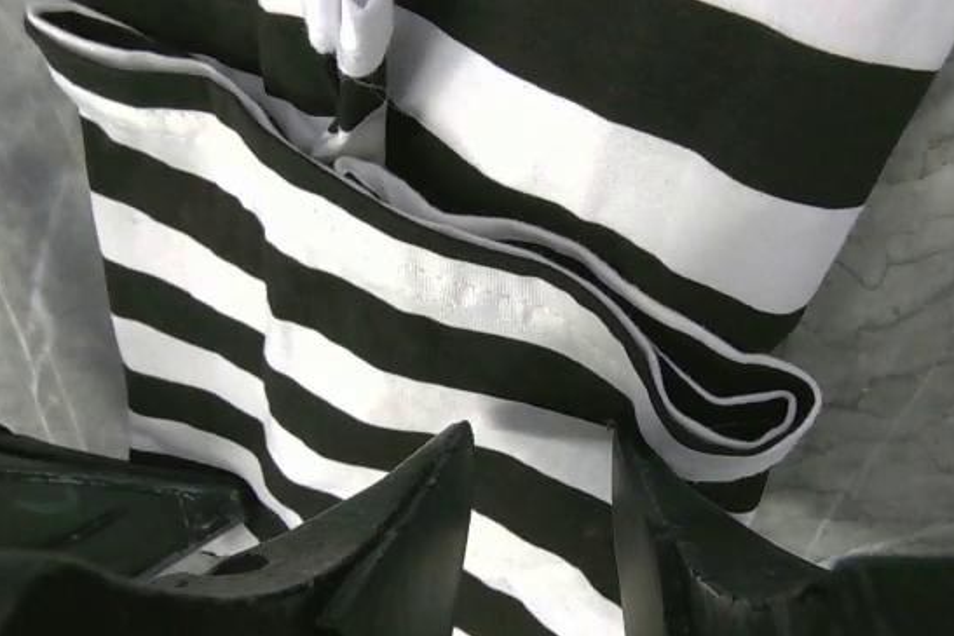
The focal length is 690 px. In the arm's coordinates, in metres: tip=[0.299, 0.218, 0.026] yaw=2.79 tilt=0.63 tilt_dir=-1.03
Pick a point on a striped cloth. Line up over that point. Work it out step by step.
Striped cloth: at (525, 190)
Where the gripper would land: (540, 442)
Error right in the image ≈ -0.003 m
Error up in the image ≈ 0.054 m
Image right, in the arm's axes = (cos(yaw), sin(yaw)) = (cos(2.79), sin(2.79)) = (-0.939, 0.344)
Image up, in the arm's axes = (-sin(yaw), cos(yaw)) = (-0.344, -0.939)
Move = error right × image right + error up × image up = -0.003 × (-0.939, 0.344) + 0.054 × (-0.344, -0.939) = (-0.016, -0.052) m
New position = tip + move = (0.299, 0.218) + (-0.016, -0.052) = (0.283, 0.166) m
Length of the move = √((-0.016)² + (-0.052)²) = 0.054 m
Lined up to begin with (within 0.02 m)? 0.054 ≥ 0.02, so no
